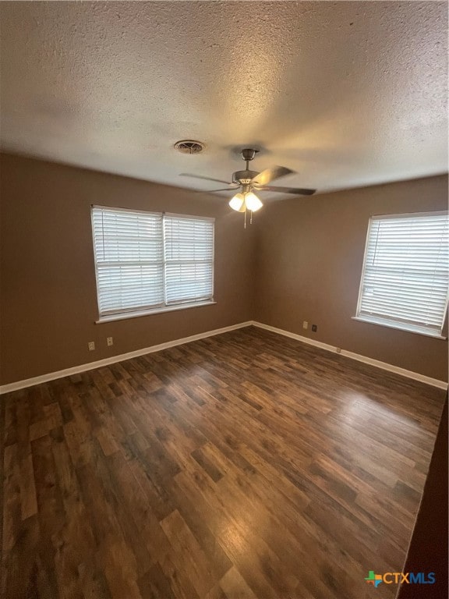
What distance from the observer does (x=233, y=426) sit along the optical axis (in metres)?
2.13

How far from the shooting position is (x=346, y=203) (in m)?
3.35

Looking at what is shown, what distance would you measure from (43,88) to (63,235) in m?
1.68

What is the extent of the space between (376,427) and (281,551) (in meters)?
1.43

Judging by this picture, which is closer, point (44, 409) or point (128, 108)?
point (128, 108)

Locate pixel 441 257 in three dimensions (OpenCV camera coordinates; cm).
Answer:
(251, -48, 269)

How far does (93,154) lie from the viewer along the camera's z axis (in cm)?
220

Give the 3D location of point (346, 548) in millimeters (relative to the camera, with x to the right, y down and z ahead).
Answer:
(664, 1356, 1264)

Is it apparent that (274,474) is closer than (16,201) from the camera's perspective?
Yes

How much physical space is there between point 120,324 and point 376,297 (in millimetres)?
3593

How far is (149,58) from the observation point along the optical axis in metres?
1.06

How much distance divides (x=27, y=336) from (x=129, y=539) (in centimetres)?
228

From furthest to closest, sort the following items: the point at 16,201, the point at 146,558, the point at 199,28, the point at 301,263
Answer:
the point at 301,263, the point at 16,201, the point at 146,558, the point at 199,28

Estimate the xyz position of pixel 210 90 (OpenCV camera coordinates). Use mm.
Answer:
(-74, -1136, 1260)

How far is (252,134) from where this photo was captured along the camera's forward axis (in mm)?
1729

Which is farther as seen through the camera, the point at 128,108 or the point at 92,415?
the point at 92,415

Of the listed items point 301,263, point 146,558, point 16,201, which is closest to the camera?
point 146,558

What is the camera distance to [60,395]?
8.21 ft

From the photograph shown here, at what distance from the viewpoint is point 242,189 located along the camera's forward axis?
2088 millimetres

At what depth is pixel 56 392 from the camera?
254 centimetres

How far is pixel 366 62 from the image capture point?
3.42 feet

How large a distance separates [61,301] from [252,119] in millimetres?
2709

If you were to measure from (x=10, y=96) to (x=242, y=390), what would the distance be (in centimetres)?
294
